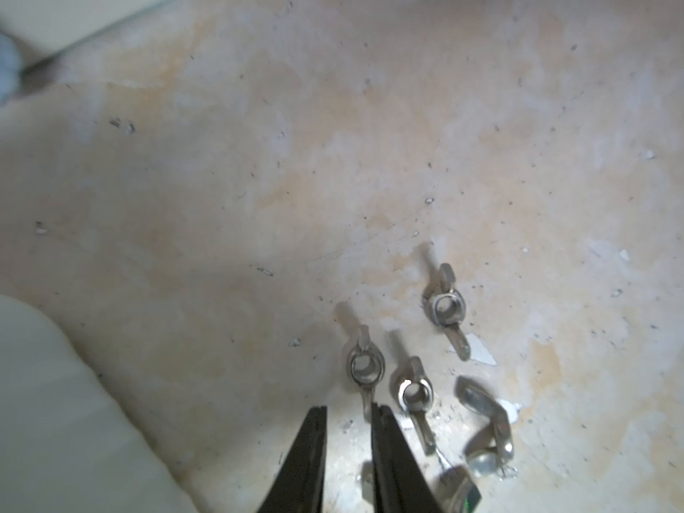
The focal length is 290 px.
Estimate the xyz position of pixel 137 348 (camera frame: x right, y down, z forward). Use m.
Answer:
(-0.086, 0.036, 0.125)

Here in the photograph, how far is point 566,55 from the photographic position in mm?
124

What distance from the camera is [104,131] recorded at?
130 millimetres

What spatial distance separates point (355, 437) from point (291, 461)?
0.06 metres

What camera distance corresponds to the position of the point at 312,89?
12.7 centimetres

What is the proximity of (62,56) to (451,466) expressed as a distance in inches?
9.28

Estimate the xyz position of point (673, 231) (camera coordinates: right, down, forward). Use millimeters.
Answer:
(147, -10, 119)

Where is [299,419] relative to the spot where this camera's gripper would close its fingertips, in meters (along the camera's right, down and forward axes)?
(-0.023, 0.014, 0.027)

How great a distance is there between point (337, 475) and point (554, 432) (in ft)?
0.31

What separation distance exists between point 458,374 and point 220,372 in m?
0.10

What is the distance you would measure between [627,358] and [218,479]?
0.18 meters

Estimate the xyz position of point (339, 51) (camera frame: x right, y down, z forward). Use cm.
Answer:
(-0.1, -8.5, 12.7)

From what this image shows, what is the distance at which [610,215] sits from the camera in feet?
0.40

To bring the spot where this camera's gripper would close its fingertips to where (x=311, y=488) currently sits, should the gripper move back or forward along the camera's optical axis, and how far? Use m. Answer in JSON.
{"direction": "back", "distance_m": 0.032}

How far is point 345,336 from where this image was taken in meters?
0.12

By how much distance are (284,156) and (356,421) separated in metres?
0.11

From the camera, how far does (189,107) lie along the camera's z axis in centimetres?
12.9

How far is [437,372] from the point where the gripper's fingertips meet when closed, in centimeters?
4.4

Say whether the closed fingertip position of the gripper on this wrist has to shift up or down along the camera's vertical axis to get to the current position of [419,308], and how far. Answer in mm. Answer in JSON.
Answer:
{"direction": "up", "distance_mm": 30}

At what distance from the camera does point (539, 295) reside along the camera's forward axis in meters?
0.12

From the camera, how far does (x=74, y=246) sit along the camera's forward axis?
0.13 metres

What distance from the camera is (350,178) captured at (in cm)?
12.5
